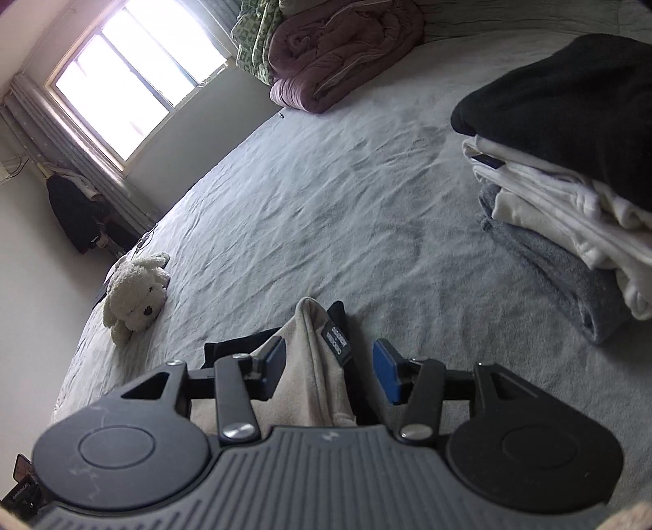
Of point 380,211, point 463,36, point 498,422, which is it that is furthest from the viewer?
point 463,36

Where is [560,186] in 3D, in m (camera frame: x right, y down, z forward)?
(0.108, -0.039, 0.106)

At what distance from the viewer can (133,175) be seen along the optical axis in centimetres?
214.3

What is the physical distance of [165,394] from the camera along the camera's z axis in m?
0.066

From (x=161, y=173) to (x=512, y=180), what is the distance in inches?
105.56

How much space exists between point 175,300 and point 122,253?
235.6cm

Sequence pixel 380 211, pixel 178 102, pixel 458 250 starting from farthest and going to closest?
pixel 178 102 > pixel 380 211 > pixel 458 250

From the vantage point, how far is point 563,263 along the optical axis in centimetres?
11.9

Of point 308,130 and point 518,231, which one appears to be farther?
point 308,130

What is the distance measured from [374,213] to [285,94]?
31.95 inches

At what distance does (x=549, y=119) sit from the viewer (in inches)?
3.72

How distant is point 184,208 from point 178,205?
245 mm

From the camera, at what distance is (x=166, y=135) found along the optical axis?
206.7 cm

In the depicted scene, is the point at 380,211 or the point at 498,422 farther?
the point at 380,211

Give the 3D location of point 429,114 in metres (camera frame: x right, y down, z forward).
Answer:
(0.147, -0.225, 0.380)

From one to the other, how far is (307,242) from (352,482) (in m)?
0.320

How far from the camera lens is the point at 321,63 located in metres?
0.715

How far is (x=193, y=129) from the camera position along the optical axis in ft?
6.910

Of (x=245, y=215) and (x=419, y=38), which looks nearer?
(x=245, y=215)

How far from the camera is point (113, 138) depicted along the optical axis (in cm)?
202.2

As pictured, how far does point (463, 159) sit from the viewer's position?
0.275 meters

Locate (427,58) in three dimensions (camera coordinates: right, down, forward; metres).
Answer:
(0.237, -0.505, 0.562)

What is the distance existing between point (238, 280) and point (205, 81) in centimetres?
236.7
